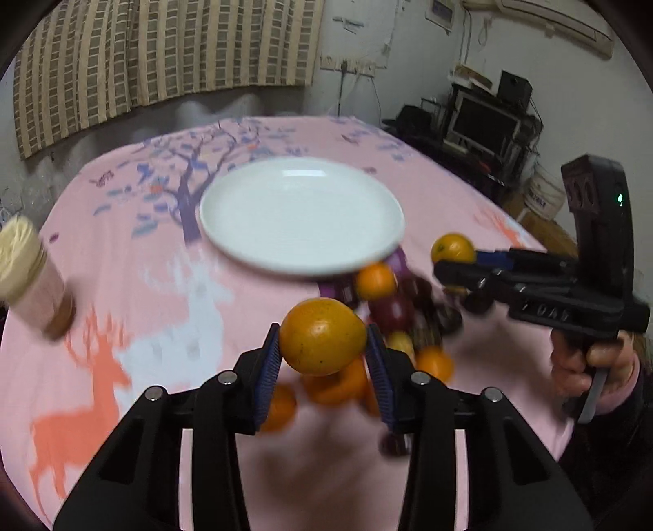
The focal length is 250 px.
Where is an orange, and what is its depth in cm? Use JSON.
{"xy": [322, 336], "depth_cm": 10.5}
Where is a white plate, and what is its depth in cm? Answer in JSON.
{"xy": [302, 217], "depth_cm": 32.1}
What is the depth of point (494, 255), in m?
0.173
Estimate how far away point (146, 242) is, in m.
0.259
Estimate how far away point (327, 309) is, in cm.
11.5
